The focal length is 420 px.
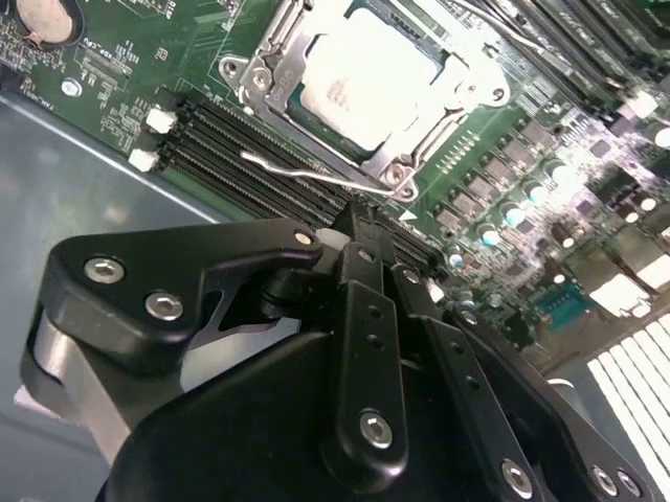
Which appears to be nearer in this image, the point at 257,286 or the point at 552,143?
the point at 257,286

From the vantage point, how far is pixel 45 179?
0.191 meters

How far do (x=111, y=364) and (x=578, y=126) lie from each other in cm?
19.0

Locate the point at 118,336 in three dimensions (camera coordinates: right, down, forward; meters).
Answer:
(-0.034, 0.014, 0.065)

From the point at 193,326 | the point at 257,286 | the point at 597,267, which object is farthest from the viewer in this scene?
the point at 597,267

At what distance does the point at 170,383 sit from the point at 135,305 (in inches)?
0.56

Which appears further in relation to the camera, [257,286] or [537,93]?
[537,93]

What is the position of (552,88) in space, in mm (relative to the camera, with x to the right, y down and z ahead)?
(89, -65, 166)

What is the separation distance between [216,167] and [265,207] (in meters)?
0.029

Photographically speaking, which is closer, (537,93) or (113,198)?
(537,93)

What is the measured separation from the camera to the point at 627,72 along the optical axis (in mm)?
156

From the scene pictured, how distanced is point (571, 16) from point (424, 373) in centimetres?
14.4

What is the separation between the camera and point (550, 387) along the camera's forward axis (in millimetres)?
101

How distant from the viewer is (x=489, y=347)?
0.348 ft

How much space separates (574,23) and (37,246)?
0.270 metres

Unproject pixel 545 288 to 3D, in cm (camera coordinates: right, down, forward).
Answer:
(11.5, 2.1, 22.3)

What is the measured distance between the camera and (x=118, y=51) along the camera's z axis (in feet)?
0.543

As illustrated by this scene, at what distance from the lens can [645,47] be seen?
0.153 m

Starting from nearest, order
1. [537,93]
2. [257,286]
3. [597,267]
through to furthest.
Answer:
[257,286] → [537,93] → [597,267]

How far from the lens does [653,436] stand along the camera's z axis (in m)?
0.164

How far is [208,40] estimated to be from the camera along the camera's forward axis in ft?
0.531

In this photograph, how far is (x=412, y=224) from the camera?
0.205 m
